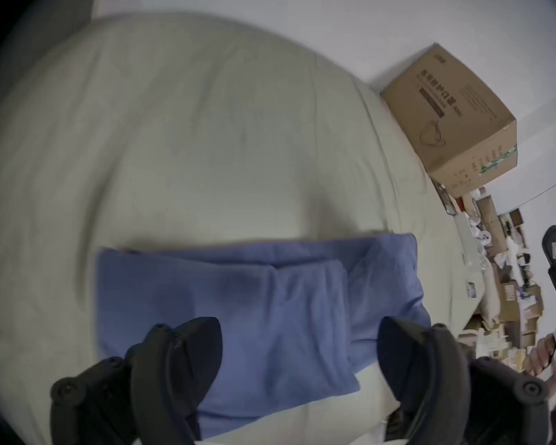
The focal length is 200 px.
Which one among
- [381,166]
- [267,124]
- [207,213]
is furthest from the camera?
[381,166]

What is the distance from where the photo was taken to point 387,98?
88.5 centimetres

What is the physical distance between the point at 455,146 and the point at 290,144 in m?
0.780

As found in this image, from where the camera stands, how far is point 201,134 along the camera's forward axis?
230 millimetres

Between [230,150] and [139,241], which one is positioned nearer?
[139,241]

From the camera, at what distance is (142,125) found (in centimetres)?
19.8

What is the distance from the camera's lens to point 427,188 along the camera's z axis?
547 mm

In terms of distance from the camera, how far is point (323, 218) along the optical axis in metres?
0.256

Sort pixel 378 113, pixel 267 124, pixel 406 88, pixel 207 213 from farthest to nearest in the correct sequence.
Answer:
pixel 406 88 > pixel 378 113 > pixel 267 124 > pixel 207 213

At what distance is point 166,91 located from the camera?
0.235 m

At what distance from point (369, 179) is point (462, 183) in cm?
76.8

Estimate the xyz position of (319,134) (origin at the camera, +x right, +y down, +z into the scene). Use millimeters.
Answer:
(76, -168, 345)

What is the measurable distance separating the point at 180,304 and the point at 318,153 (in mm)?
289

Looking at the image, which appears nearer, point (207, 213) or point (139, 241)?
point (139, 241)

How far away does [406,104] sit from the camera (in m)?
0.772

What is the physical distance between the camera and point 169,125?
21.5 centimetres

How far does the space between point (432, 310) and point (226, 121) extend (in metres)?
0.499

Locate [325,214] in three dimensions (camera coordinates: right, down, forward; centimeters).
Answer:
(6.3, -1.1, 26.0)

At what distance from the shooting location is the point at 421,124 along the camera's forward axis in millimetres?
703

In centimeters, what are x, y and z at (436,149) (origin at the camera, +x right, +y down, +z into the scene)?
(67.9, -33.7, 64.0)

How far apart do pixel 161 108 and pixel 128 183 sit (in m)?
0.129

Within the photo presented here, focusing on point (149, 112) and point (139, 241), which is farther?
point (149, 112)

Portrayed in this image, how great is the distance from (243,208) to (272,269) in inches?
2.88
